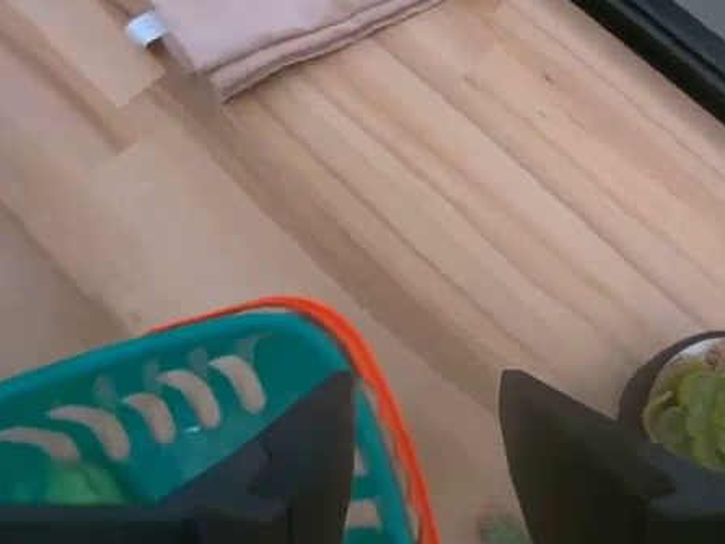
**Question:** Along the approach axis only, how far from the fingertips to the small potted green plant @ 724,416 (centimeters)? Format: JSON
**Answer:** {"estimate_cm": 11.2}

**Question:** Relative to the gripper, is the small potted green plant @ 724,416 on the left? Format: JSON
**Answer:** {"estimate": false}

**Question:** To aim at the small potted green plant @ 724,416, must I shift up or down in what my camera sees? Format: JSON
**Answer:** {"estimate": "down"}

